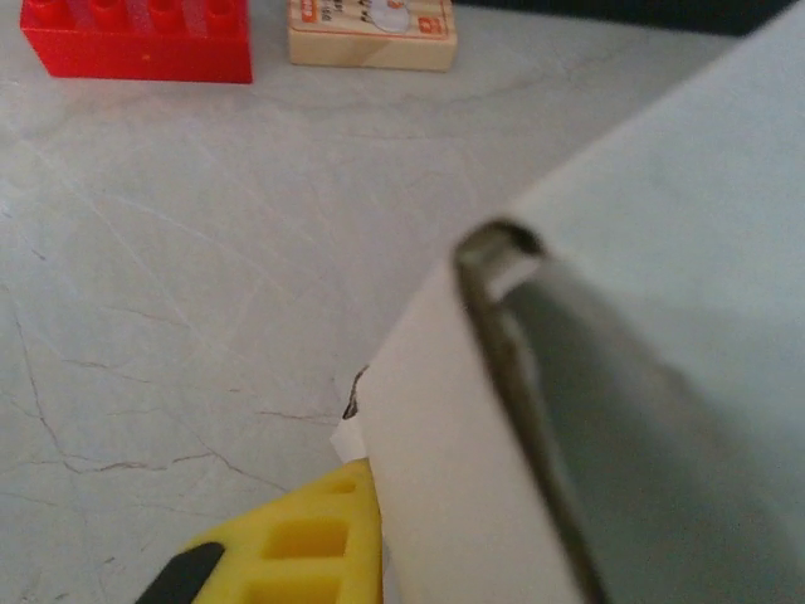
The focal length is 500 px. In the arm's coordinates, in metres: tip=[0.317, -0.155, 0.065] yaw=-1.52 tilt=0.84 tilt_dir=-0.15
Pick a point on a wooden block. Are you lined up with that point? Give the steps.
Wooden block: pixel (393, 34)
Spot straight below the gripper: (360, 491)
Error right in the picture ~ 0.005 m
Error up in the picture ~ 0.148 m
Picture right, in the arm's axes = (cos(yaw), sin(yaw)) = (cos(-1.52), sin(-1.52)) = (0.051, -0.999)
Picture up, in the arm's axes = (-sin(yaw), cos(yaw)) = (0.999, 0.051)
Move = error right * picture right + error up * picture up = 0.005 * (0.051, -0.999) + 0.148 * (0.999, 0.051) = (0.148, 0.003) m
Target = tip + move = (0.317, -0.155) + (0.148, 0.003) = (0.465, -0.152) m
Length of the move = sqrt(0.148**2 + 0.003**2) = 0.148 m
Lined up (within 0.02 m)? 0.148 >= 0.02, so no
